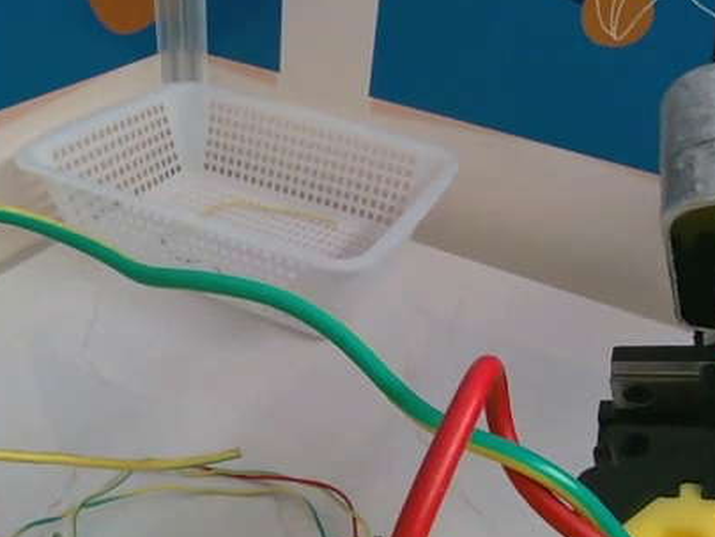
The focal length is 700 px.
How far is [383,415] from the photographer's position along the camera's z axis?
0.53 meters

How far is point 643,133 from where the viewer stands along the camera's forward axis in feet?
2.15

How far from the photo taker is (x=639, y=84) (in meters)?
0.64

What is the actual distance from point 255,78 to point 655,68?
1.406ft

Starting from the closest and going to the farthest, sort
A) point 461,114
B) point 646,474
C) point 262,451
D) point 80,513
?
point 646,474, point 80,513, point 262,451, point 461,114

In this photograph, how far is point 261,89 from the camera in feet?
2.69

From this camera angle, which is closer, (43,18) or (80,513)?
(80,513)

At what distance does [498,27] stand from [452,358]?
319mm

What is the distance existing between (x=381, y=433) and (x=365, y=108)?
1.281 feet

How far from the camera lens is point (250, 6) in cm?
77.7

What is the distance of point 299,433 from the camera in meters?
0.51

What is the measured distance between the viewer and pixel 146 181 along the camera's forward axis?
763mm

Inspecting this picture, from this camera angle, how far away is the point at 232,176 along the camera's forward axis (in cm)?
81.6

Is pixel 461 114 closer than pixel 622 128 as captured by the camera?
No

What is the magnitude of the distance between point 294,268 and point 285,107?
291 mm

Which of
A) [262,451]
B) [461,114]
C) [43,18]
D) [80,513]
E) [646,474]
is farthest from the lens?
[461,114]

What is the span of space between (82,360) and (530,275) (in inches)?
18.55

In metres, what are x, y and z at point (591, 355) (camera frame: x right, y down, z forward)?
(0.212, 0.078, 0.620)

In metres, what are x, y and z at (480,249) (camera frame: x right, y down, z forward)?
(0.139, -0.021, 0.785)

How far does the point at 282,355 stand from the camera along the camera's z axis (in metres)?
0.58

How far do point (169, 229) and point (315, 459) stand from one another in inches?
8.85

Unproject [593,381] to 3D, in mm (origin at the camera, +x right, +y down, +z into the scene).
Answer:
(204, 98, 589)

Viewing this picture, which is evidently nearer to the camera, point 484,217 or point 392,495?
point 392,495
